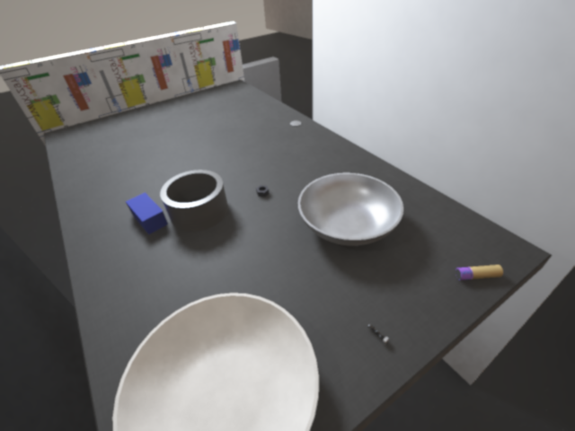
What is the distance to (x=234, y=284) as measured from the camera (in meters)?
0.399

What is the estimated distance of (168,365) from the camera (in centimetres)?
31.7

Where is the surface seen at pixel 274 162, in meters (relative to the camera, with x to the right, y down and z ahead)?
(-0.025, -0.100, 0.602)

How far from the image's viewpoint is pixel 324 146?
63.6 centimetres

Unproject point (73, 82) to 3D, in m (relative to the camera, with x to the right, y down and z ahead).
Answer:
(-0.495, -0.308, 0.733)

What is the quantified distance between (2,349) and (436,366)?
4.064ft

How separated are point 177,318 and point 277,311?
0.345ft

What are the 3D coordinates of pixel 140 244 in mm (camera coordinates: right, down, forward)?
(-213, 42, 460)

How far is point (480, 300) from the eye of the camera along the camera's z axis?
364mm

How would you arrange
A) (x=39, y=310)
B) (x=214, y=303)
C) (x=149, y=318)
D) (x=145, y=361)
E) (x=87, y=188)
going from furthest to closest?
1. (x=39, y=310)
2. (x=87, y=188)
3. (x=149, y=318)
4. (x=214, y=303)
5. (x=145, y=361)

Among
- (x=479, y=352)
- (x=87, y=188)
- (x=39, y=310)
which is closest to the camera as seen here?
(x=87, y=188)

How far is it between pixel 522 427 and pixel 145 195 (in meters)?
1.288

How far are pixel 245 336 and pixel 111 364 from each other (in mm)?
142

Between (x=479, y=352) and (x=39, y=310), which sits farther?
(x=479, y=352)

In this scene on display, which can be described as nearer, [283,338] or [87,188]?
[283,338]

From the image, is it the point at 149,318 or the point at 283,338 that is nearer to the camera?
the point at 283,338

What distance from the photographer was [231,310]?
347 mm

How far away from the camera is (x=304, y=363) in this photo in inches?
11.74

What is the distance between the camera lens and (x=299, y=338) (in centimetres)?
31.1

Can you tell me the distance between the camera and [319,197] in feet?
1.611

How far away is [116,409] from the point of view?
26.8 cm

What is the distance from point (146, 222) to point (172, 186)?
0.226 ft

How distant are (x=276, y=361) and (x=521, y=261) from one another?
33.0cm
